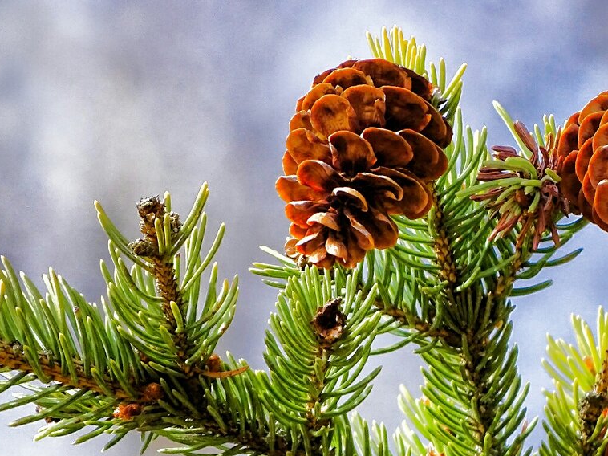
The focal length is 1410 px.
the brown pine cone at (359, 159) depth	22.4 centimeters.
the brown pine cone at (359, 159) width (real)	2.5 centimeters.
